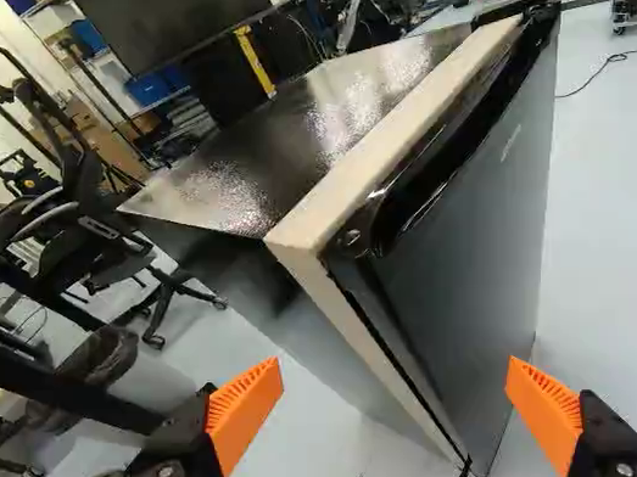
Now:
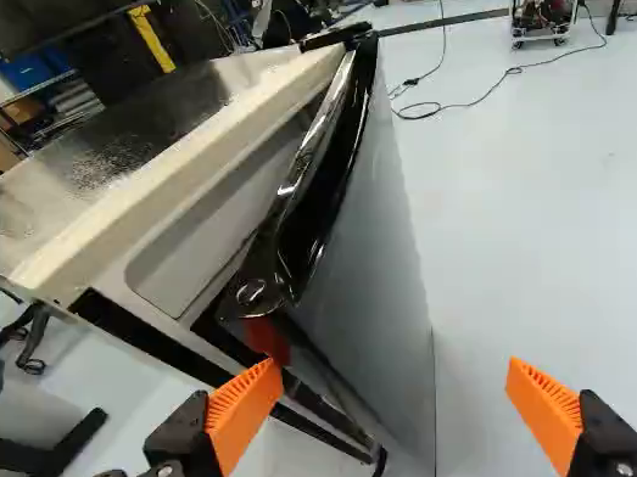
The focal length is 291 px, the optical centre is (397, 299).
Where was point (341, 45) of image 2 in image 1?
[521, 16]
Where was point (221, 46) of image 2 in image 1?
[311, 61]
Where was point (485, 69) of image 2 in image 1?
[582, 58]
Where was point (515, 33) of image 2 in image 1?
[617, 18]
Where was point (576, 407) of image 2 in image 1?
on the gripper
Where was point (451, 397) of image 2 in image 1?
hidden
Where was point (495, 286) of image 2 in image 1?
[610, 290]
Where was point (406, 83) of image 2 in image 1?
hidden
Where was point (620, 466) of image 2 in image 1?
on the gripper
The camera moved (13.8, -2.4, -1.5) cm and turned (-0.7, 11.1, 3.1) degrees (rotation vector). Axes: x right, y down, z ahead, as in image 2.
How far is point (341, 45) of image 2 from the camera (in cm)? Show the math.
In image 1: (521, 16)
Lens distortion: too large to triangulate
Depth by eye ≈ 38.4 cm
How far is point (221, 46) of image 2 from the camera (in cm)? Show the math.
In image 1: (311, 61)
Lens distortion: too large to triangulate
Depth by eye ≈ 345.7 cm
